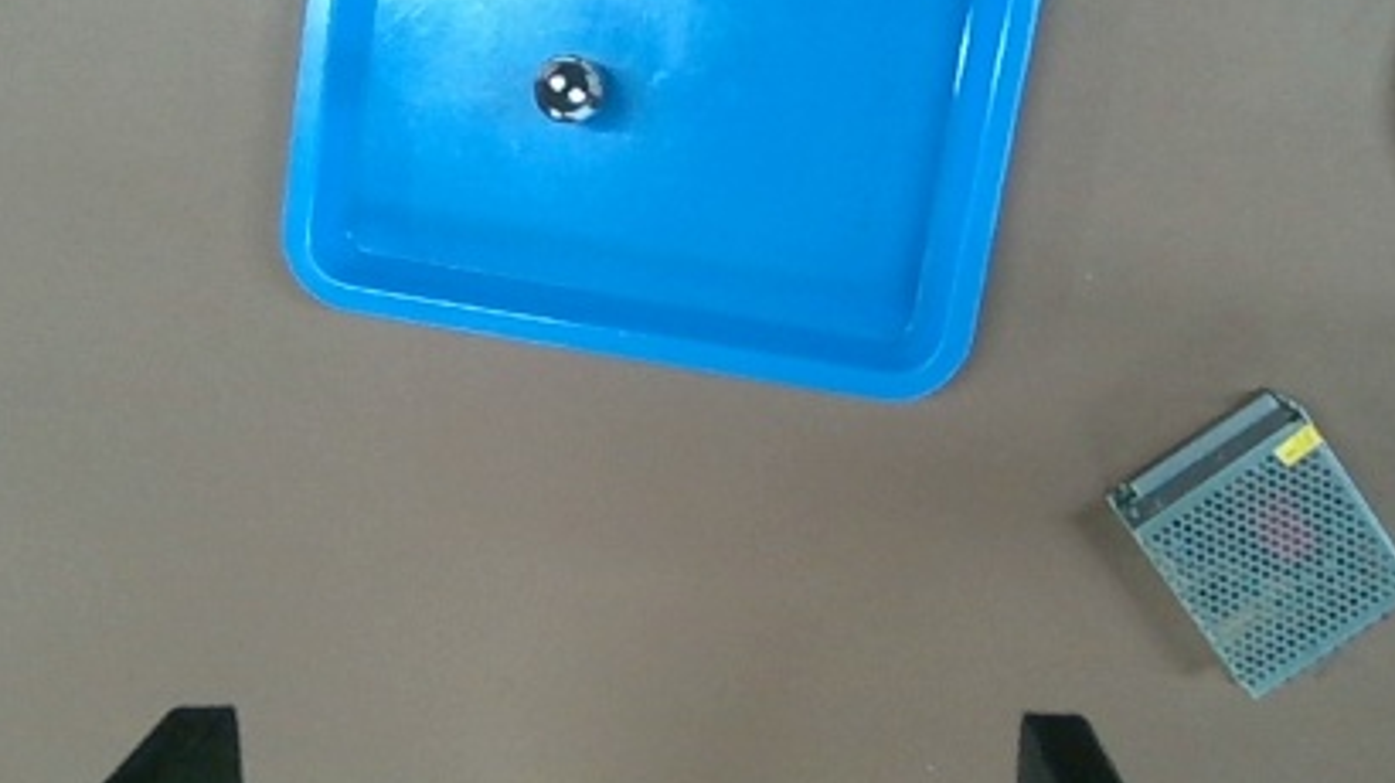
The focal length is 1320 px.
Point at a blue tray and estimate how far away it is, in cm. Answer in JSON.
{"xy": [668, 52], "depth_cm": 63.8}
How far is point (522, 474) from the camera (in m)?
0.673
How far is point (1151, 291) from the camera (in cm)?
65.4
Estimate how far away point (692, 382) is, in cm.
66.4
